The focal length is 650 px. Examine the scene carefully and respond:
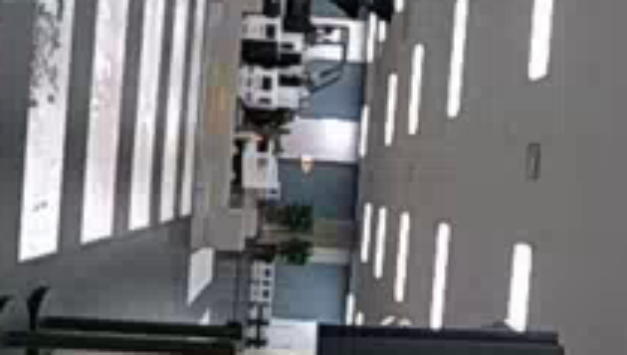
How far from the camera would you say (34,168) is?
258.5 centimetres

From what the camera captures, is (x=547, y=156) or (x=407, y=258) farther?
(x=407, y=258)

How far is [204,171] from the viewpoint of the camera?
685.7 centimetres

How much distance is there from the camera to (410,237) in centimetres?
810.0

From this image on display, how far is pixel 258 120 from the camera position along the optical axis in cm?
933.0

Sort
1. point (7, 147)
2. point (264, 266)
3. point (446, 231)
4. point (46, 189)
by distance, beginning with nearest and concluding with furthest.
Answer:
point (7, 147)
point (46, 189)
point (446, 231)
point (264, 266)

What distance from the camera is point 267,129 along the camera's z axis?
30.152ft

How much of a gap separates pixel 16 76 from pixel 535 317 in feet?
10.623

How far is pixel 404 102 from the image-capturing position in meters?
9.285

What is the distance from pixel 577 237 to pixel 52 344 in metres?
2.690

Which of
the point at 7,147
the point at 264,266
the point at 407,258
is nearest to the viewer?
the point at 7,147

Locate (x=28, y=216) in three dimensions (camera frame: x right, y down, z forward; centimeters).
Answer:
(-111.9, 15.4, 255.1)

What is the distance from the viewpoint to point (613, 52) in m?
3.277

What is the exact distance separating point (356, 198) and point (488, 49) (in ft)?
20.577

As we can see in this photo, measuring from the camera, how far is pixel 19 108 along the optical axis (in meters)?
2.412

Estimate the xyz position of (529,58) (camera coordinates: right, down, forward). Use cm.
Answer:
(149.2, -82.2, 445.3)

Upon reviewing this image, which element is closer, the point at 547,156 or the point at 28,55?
the point at 28,55

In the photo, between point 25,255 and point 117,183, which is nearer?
point 25,255

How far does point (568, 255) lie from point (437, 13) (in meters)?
4.529

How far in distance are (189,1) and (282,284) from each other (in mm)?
6849

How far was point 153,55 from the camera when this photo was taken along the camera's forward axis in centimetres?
437.0

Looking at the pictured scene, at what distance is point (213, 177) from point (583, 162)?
4222 mm

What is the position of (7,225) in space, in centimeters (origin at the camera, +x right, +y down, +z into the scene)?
(-112.1, 17.7, 238.1)
